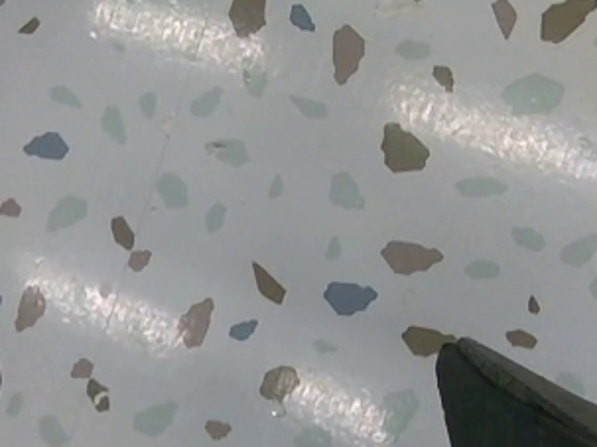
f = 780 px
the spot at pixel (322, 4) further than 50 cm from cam No
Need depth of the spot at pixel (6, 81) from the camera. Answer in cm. 31.2
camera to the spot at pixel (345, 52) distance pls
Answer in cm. 28.8
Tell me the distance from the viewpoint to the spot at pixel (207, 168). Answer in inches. 11.7
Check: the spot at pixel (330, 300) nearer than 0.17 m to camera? No
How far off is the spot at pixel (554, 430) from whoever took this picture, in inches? 4.0
